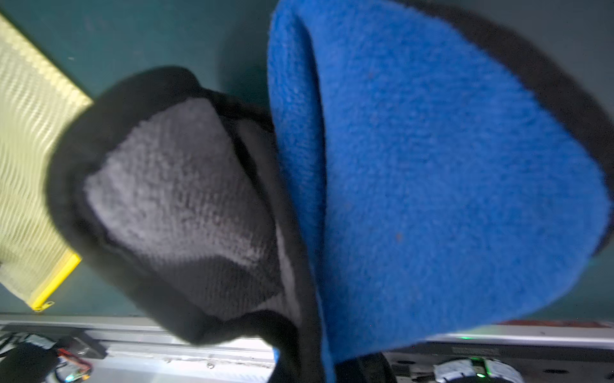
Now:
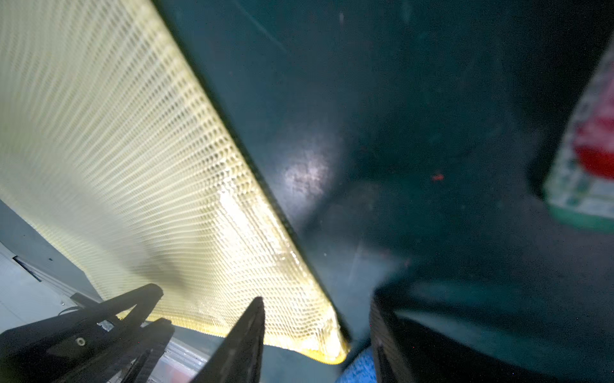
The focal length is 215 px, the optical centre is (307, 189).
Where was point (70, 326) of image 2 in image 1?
out of view
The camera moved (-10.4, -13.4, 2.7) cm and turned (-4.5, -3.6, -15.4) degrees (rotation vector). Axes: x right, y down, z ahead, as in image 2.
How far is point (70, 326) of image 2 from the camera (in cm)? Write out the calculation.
Match in image 1: out of view, so can't triangulate
Estimated depth ~ 12.9 cm
